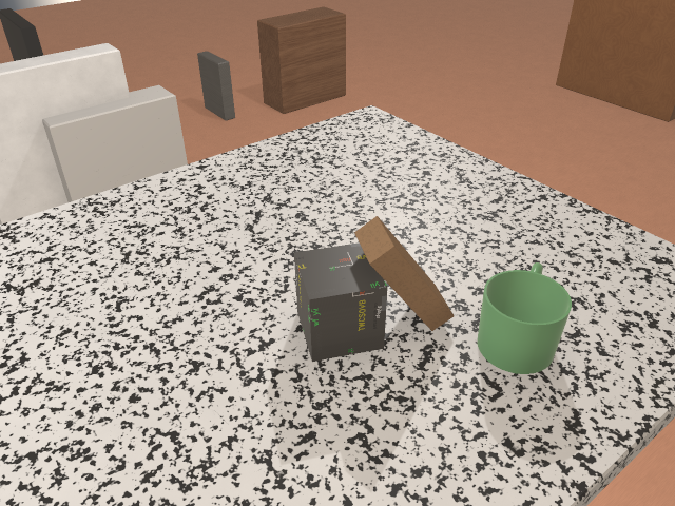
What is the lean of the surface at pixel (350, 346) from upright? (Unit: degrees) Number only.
0
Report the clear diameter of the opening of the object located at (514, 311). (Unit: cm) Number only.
6.9
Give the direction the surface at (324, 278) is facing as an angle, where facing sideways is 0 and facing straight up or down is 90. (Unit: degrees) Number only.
90
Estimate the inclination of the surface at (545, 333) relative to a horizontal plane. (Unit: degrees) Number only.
88
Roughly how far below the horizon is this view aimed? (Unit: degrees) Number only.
36
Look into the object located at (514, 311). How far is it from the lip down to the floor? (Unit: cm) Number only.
5.7
